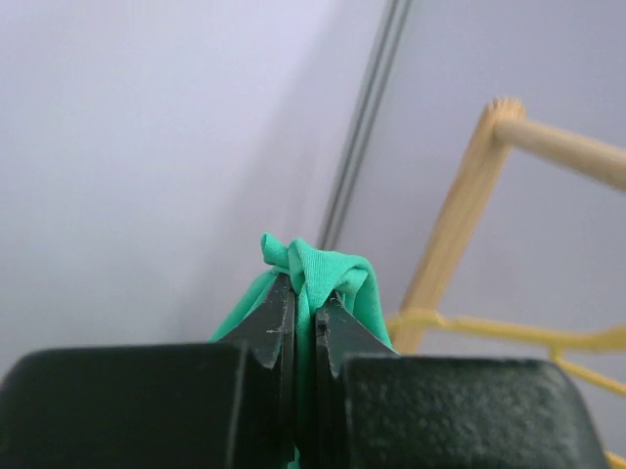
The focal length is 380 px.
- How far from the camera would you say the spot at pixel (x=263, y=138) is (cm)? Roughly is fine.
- Maybe 52 cm.
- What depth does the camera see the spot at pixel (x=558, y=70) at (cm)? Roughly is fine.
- It's 51 cm away.
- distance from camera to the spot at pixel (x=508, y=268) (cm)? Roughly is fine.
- It's 61 cm away.
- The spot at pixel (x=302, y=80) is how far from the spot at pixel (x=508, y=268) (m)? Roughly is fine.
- Somewhere around 0.43 m.
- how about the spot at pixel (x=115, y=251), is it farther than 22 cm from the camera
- Yes
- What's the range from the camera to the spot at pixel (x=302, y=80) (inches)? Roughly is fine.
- Estimated at 21 in.
